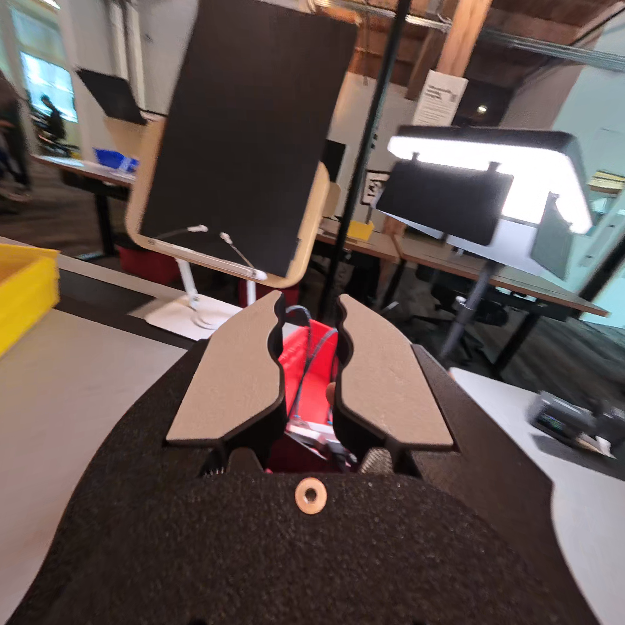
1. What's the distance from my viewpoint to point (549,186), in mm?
about 279mm
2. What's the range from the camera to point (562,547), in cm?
about 31.9cm
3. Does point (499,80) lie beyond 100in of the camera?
yes
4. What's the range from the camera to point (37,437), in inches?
about 11.8in
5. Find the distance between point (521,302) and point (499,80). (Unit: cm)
about 510.8cm
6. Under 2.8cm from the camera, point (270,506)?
no
